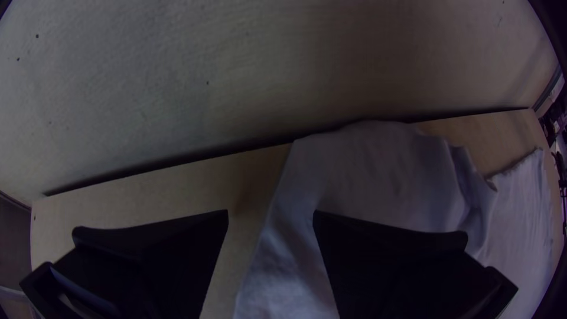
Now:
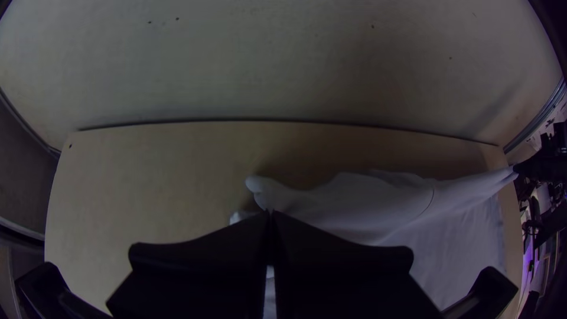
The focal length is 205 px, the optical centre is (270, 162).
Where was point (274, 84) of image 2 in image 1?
[224, 75]
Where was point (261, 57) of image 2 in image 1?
[170, 28]
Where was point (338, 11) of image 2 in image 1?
out of view
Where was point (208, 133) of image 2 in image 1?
[143, 190]
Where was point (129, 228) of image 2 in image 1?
out of view
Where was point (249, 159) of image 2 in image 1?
hidden
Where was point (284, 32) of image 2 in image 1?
out of view
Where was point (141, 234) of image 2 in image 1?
out of view
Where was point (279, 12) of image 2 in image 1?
out of view
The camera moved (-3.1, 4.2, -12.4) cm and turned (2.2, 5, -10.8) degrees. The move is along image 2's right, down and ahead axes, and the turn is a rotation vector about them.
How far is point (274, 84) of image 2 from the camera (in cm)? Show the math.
Same point in image 1: (224, 75)
Lens distortion: too large to triangulate
Depth: about 23.0 cm
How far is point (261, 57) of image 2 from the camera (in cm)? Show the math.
Same point in image 1: (170, 28)
Lens distortion: too large to triangulate
Depth: about 19.5 cm
